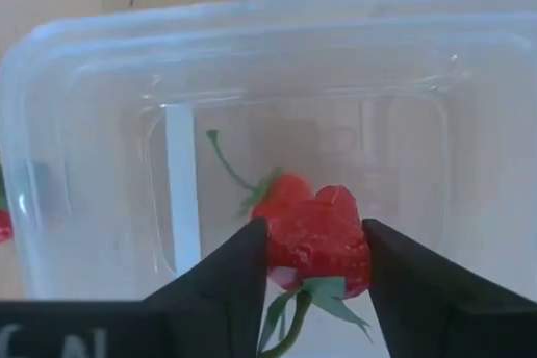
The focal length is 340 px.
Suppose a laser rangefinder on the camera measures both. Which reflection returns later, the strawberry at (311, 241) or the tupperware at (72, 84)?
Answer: the tupperware
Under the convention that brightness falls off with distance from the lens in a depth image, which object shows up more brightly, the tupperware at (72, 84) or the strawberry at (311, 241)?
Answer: the strawberry
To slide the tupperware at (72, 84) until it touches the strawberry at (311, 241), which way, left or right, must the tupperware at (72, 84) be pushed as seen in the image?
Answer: right
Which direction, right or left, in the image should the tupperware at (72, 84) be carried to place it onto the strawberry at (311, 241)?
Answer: right
